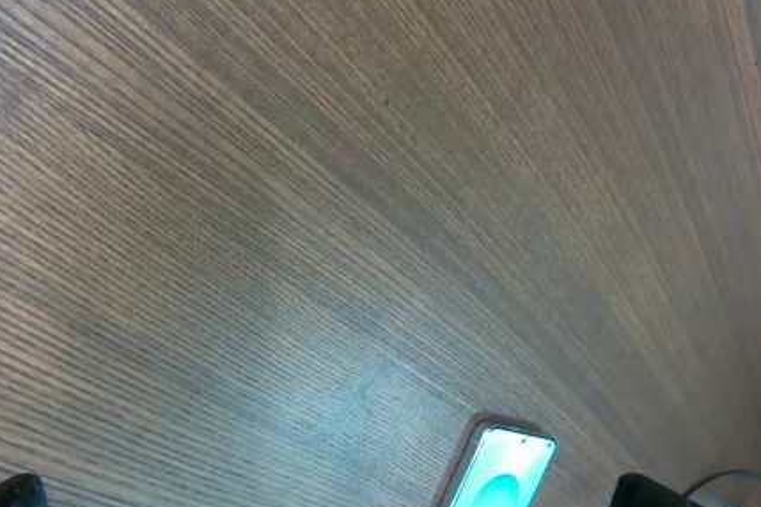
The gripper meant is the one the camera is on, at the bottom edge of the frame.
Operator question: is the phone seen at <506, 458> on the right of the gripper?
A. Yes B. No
A

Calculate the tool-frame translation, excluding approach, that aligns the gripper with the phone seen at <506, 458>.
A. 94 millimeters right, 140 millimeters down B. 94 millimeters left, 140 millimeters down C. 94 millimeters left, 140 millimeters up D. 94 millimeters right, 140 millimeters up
A

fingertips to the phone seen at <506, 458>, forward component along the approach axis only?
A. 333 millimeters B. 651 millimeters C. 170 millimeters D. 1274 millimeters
C

